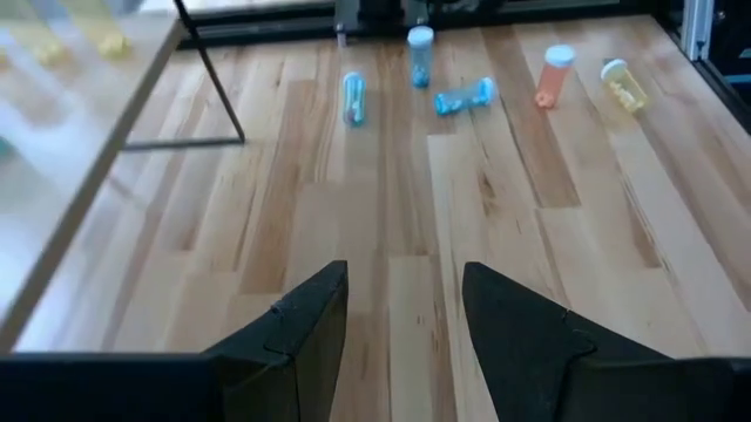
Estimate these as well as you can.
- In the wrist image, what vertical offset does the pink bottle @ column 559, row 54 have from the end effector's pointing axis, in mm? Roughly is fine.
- Up 76 mm
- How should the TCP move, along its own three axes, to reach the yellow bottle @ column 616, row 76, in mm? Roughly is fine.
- Right 252 mm / up 56 mm / forward 347 mm
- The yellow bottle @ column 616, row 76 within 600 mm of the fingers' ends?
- Yes
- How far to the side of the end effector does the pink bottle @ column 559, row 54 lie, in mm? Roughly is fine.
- Right 165 mm
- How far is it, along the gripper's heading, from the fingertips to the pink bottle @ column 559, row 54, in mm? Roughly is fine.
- About 303 mm
